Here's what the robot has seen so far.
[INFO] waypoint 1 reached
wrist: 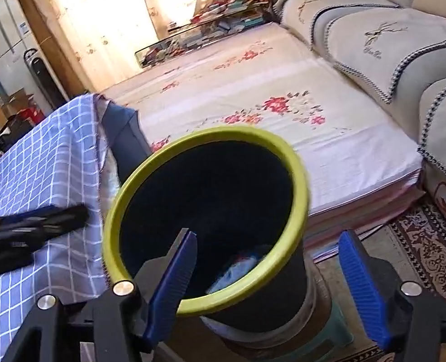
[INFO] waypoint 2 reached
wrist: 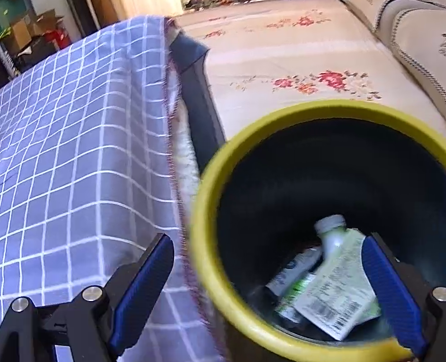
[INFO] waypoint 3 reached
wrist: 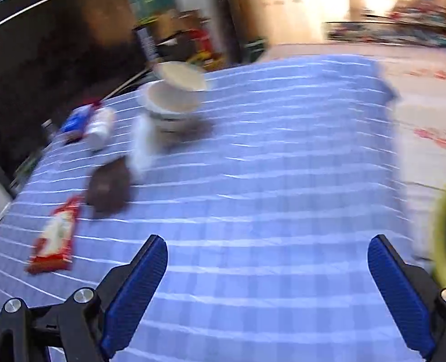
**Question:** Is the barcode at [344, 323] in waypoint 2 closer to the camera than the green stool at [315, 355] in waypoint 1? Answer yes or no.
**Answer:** Yes.

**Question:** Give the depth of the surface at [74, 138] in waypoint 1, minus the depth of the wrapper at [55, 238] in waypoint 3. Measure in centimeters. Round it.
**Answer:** 14 cm.

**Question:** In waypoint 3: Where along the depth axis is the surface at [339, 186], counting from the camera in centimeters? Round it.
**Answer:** 24 cm.

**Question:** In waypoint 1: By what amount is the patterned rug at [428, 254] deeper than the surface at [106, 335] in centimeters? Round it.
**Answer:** 63 cm.

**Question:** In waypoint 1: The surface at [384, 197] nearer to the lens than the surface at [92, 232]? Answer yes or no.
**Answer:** No.

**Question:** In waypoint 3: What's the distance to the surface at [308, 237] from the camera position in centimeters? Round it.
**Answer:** 22 cm.

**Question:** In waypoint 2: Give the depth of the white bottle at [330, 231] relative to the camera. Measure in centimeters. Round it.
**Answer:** 34 cm.

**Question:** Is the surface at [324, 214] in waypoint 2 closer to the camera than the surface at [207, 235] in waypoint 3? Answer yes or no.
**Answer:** No.

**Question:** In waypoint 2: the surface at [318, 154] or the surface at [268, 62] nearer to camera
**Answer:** The surface at [318, 154].

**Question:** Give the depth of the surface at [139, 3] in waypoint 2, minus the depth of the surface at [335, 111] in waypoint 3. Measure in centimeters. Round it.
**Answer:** 190 cm.

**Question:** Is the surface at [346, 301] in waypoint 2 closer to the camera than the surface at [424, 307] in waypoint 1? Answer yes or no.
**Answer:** No.

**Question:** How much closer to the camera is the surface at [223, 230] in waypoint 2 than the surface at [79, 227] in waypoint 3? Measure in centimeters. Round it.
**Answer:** 9 cm.

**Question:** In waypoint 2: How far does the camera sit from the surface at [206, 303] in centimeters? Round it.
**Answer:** 19 cm.

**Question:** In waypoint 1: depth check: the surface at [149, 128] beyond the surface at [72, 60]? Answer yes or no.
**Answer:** No.

